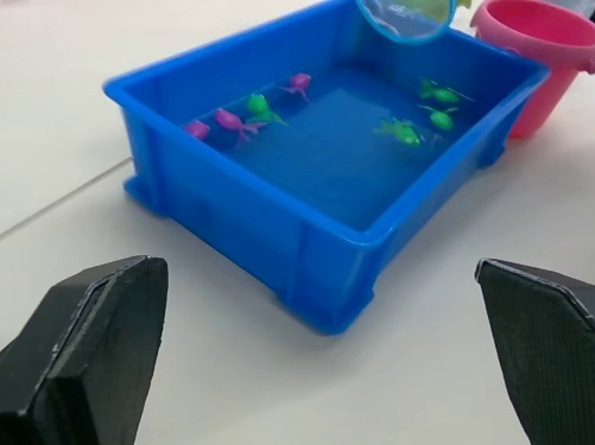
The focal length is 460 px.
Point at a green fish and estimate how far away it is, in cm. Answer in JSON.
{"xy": [403, 131], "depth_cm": 38.6}
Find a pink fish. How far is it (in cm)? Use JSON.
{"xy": [299, 82], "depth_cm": 39.0}
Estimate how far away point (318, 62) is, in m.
0.405
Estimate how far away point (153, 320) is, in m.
0.090
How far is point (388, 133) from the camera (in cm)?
38.3
